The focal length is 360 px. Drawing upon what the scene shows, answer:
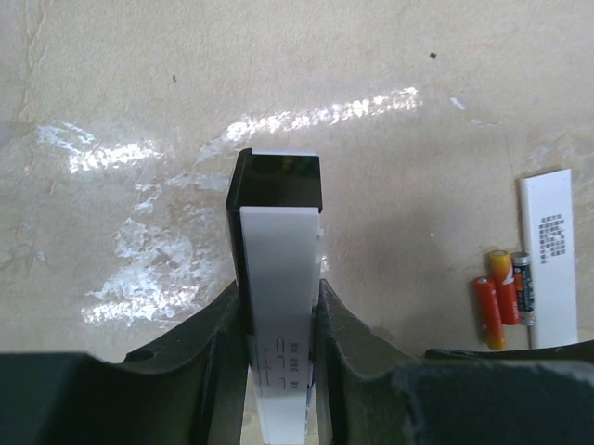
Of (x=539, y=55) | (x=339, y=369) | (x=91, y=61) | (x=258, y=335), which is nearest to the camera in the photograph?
(x=339, y=369)

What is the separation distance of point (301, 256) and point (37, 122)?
149 mm

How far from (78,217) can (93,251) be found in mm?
18

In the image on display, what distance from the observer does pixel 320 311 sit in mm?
106

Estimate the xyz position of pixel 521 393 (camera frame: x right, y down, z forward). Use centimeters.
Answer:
(1.9, 1.5, 3.1)

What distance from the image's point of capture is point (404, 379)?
1.28 inches

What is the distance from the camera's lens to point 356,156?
0.183 m

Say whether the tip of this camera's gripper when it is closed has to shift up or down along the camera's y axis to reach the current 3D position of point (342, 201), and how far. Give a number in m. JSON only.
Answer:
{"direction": "up", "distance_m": 0.037}

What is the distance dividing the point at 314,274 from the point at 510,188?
153mm

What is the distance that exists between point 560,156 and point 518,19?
0.076 m

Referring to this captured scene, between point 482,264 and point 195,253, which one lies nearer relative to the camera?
point 195,253

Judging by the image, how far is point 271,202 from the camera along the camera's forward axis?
0.274 feet

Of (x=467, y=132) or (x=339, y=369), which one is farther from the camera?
(x=467, y=132)

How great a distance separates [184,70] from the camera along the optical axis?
16.5 cm

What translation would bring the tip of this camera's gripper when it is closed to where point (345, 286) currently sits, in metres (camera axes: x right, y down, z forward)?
(0.031, 0.009, 0.047)

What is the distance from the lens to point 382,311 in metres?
0.201

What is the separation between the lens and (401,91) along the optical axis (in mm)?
179

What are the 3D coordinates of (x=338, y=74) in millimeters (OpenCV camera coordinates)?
(17, -73, 174)

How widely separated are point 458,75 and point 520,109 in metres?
0.039

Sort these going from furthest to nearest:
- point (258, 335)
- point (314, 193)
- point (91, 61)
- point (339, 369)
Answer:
point (91, 61)
point (258, 335)
point (314, 193)
point (339, 369)

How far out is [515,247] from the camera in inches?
8.04

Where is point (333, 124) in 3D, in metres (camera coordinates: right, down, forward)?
(0.015, -0.050, 0.178)

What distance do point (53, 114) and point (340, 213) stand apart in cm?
14.2

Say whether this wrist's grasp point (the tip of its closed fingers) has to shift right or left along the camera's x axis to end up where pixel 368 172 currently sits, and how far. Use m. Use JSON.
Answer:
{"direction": "right", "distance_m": 0.041}

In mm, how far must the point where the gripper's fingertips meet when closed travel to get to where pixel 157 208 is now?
76

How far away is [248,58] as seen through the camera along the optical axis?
16.8 cm
